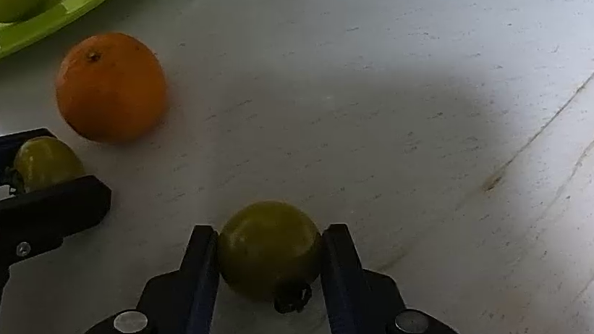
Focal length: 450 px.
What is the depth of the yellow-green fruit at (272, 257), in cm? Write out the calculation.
True size ≈ 2.4 cm
Edges: (246, 207), (288, 288)
Size in the image = √((288 − 246)² + (288 − 207)²) = 91 px
Distance from the camera = focal length × true size ÷ size in the image = 450 × 2.4 ÷ 91 = 11.9 cm
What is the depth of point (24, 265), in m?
0.142
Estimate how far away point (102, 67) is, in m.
0.146
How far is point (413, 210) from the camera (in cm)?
13.4
